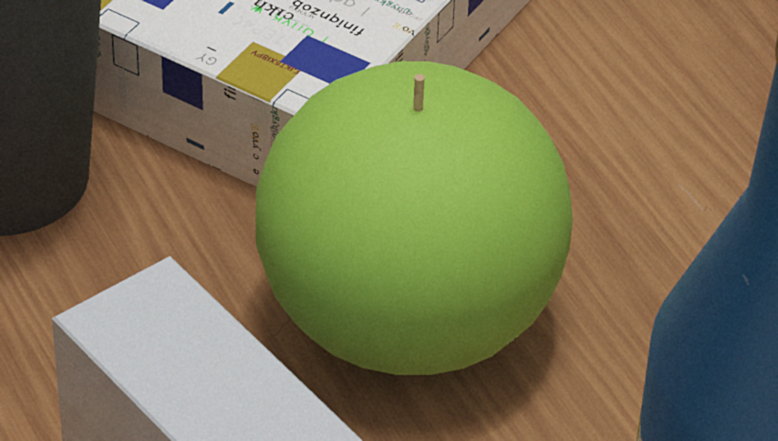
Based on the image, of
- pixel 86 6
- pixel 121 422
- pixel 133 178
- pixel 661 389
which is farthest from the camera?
pixel 133 178

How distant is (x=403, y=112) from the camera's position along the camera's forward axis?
2.228 ft

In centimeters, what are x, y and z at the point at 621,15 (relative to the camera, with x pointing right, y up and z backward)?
(7.0, 6.2, -82.6)

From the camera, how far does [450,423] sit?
706mm

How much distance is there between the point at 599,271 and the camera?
2.451 ft

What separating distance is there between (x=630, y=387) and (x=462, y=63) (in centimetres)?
13.0

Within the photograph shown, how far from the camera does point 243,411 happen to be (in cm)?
64.3

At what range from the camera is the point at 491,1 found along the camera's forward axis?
802mm

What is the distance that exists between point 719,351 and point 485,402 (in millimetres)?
202

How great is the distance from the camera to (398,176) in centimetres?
66.9

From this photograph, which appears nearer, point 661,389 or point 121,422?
point 661,389

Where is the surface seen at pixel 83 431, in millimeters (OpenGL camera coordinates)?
(-75, -52, -680)

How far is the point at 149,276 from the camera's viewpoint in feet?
2.212

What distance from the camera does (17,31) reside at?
693 mm

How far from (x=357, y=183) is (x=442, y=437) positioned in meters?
0.075

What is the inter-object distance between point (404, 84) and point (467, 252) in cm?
4.8

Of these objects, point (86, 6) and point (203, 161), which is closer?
point (86, 6)

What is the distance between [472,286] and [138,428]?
89 millimetres

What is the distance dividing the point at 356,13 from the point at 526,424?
0.134 meters

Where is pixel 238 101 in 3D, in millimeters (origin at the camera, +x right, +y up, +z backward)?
(-41, 32, -748)

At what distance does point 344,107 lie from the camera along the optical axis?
2.245 ft

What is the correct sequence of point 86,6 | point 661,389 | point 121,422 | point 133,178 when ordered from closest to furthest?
point 661,389 < point 121,422 < point 86,6 < point 133,178
